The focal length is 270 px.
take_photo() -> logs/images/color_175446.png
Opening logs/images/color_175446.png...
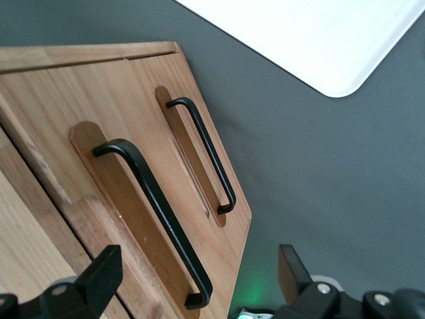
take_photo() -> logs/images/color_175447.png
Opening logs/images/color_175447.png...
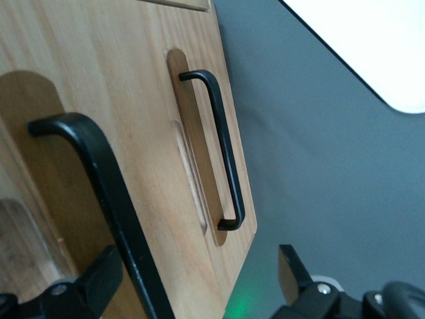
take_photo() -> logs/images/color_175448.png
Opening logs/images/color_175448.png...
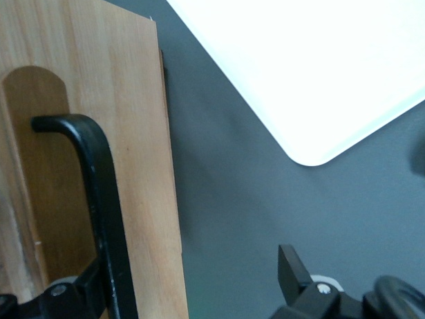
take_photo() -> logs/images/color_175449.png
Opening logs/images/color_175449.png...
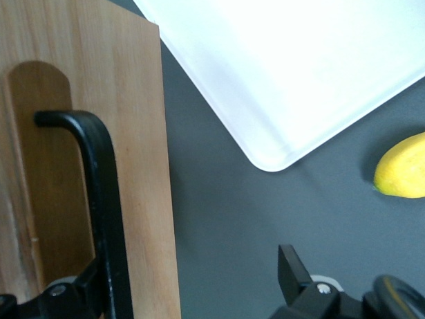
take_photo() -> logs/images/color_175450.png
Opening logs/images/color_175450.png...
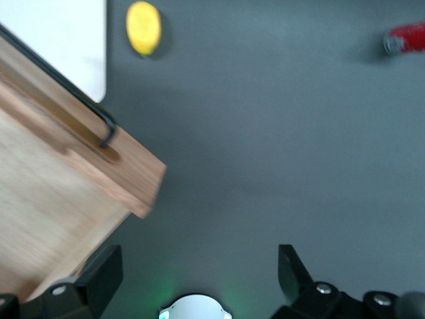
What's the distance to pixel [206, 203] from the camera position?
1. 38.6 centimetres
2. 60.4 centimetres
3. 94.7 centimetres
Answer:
2
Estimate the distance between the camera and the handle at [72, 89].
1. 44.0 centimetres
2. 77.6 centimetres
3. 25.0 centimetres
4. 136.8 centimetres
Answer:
3
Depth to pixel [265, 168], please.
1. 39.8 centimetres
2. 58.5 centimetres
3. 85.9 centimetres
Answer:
2
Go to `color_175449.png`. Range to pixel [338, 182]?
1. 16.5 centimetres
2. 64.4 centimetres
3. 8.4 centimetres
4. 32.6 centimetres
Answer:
4
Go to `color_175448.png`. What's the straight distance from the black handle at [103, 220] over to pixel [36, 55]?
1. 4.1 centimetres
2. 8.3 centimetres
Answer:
2
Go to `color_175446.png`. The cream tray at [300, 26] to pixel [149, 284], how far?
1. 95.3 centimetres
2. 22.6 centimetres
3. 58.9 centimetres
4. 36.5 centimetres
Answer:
4
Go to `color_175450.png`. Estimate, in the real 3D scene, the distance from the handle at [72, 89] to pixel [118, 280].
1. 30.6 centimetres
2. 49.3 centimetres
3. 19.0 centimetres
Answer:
3
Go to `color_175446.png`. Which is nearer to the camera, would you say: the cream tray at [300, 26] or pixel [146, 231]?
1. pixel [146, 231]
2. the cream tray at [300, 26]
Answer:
1
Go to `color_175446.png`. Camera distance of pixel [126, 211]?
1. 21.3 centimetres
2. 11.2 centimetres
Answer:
1
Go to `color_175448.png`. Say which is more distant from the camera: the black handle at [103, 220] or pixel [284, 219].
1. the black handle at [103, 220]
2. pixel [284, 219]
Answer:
2
